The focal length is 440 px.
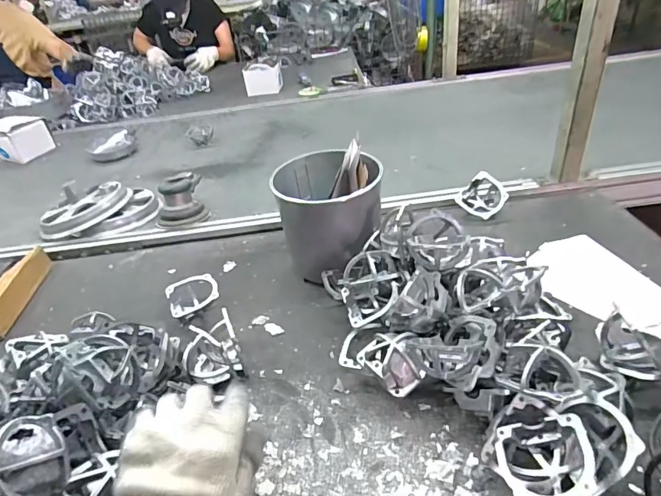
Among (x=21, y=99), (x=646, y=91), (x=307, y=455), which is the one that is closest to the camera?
(x=307, y=455)

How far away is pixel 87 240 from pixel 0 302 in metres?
0.236

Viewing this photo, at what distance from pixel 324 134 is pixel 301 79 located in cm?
57.7

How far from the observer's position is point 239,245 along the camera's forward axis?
0.913 metres

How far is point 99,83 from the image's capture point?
180.7 centimetres

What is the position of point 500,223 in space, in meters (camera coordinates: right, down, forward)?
(0.331, -0.048, 0.863)

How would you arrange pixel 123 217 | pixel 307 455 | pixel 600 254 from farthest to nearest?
pixel 123 217 → pixel 600 254 → pixel 307 455

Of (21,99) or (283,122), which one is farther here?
(21,99)

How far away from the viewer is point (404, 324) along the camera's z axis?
574mm

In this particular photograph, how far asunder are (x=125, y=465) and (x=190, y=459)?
57mm

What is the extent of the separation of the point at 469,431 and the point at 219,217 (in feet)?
2.292

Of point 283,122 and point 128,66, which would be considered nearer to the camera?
point 283,122

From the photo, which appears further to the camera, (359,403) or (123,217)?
(123,217)

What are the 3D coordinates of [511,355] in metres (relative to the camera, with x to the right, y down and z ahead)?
(0.204, 0.121, 0.500)

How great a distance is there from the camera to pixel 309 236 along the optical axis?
71.3 cm

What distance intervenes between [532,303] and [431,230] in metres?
0.171

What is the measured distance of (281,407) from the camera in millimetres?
575

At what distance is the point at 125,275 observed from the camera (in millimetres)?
855

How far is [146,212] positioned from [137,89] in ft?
3.351

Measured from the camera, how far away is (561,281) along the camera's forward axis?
0.708m

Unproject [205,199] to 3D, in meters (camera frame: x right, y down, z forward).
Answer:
(-0.301, -0.117, 1.068)

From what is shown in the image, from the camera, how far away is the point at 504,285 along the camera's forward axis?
1.888 feet

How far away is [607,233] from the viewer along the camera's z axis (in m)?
0.794
